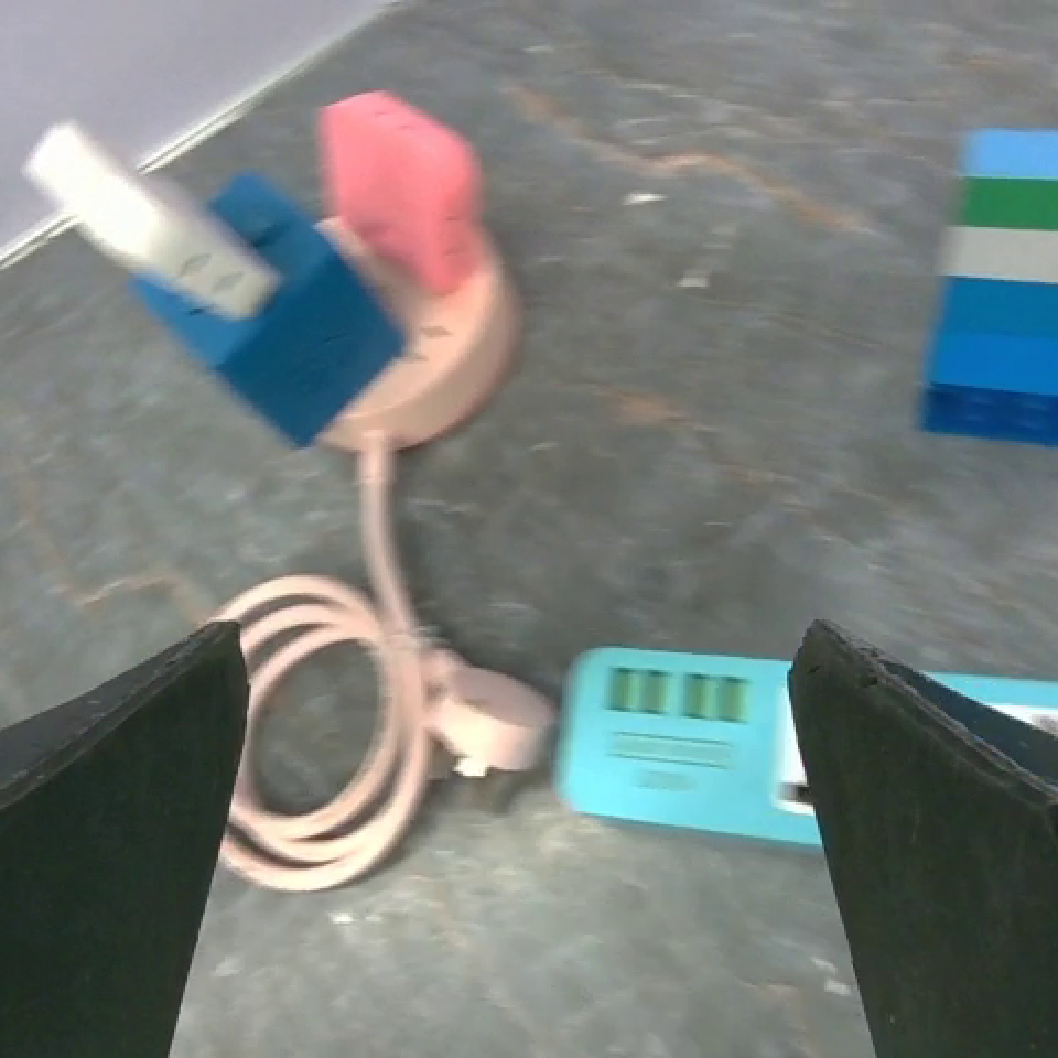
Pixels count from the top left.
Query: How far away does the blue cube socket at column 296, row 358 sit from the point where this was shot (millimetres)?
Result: ~315 mm
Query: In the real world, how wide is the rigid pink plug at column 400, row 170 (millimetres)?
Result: ~72 mm
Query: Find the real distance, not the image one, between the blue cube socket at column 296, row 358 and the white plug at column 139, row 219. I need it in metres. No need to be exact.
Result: ~0.07 m
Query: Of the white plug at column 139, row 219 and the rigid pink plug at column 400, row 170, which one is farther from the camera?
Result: the rigid pink plug
